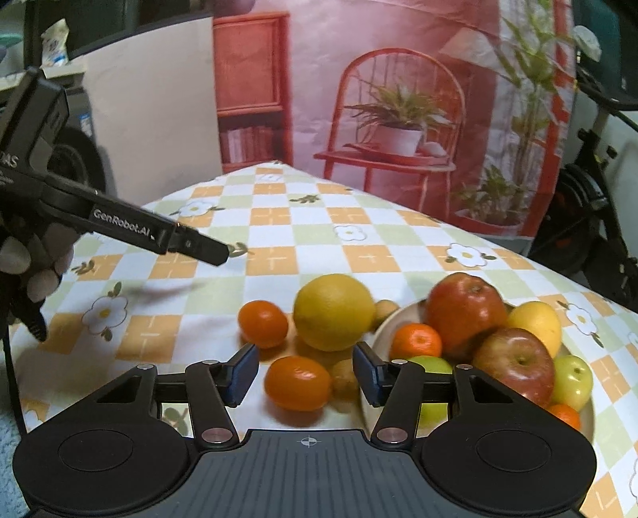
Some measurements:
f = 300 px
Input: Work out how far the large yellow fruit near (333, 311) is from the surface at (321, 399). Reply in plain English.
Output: Around 5.6 centimeters.
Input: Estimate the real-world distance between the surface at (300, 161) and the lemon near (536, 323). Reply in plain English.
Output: Roughly 76.7 centimeters.
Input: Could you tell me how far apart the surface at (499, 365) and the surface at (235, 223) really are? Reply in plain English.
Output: Just about 34.3 centimeters.
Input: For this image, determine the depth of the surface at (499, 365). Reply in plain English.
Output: Maybe 13.6 centimeters.
